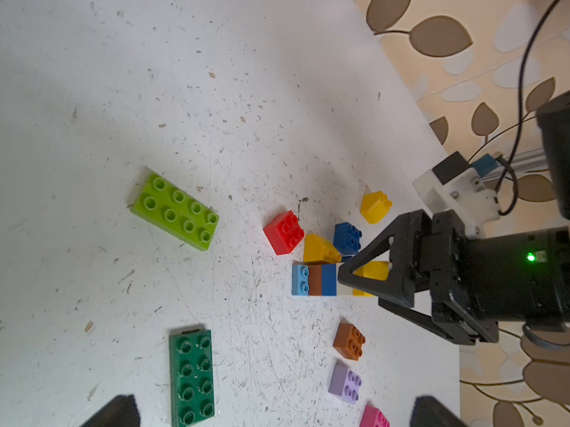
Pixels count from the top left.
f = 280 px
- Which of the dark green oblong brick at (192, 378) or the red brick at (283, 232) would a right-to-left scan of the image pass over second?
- the dark green oblong brick
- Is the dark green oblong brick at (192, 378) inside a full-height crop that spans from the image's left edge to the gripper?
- yes
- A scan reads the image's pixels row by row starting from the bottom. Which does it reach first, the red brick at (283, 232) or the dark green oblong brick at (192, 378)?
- the dark green oblong brick
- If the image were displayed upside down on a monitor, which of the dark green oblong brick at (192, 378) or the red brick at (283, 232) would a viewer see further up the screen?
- the dark green oblong brick
